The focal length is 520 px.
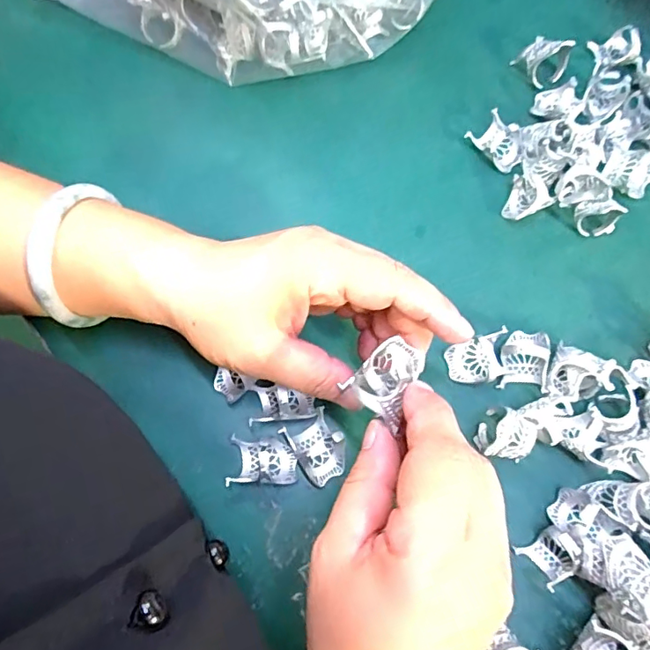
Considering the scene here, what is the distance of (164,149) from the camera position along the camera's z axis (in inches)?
12.45

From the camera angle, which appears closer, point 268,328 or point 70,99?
point 268,328

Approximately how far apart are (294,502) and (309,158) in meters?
0.20

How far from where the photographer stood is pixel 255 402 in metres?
0.28

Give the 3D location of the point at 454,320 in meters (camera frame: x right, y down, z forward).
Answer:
(0.054, -0.002, 0.217)

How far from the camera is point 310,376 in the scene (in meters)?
0.23

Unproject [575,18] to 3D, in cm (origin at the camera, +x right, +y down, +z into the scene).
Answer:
(17.3, -21.1, 36.0)

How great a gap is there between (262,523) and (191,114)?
9.61 inches

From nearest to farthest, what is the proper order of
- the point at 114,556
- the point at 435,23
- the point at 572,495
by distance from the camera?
the point at 114,556
the point at 572,495
the point at 435,23

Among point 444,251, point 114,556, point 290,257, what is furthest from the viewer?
point 444,251

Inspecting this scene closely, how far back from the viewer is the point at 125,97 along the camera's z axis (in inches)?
12.87

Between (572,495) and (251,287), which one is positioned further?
(572,495)

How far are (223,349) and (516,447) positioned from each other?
15.0 cm

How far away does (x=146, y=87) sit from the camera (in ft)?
1.08

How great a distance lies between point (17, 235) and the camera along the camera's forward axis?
9.07 inches

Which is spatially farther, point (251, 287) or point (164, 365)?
point (164, 365)

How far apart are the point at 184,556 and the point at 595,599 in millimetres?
201

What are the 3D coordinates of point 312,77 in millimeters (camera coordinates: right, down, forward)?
(-8, -159, 335)

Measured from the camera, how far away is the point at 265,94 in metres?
0.33

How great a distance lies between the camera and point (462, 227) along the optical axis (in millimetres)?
311

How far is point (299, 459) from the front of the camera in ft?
0.87

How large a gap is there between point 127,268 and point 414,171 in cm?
18.2

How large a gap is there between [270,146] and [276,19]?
0.07 metres
